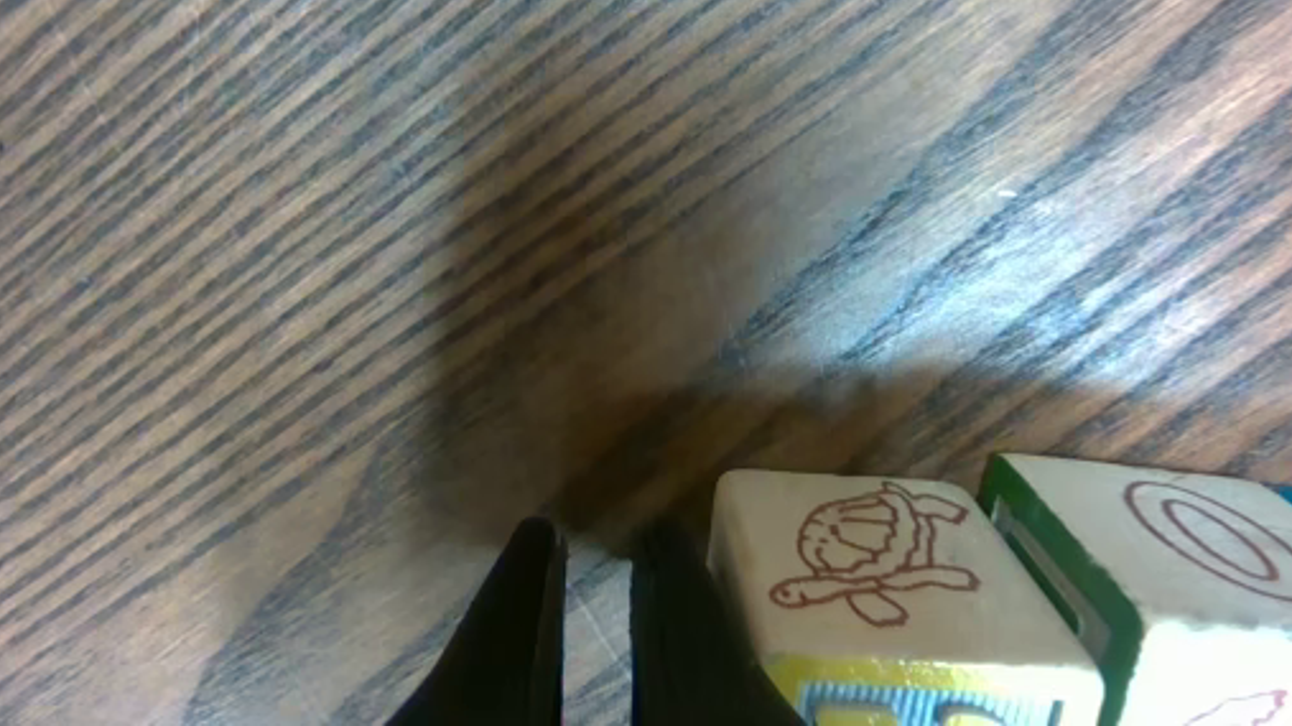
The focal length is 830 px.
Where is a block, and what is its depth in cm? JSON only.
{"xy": [905, 633], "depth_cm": 7.1}
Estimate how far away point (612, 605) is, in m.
0.105
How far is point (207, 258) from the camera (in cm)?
9.4
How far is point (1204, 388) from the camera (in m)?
0.093
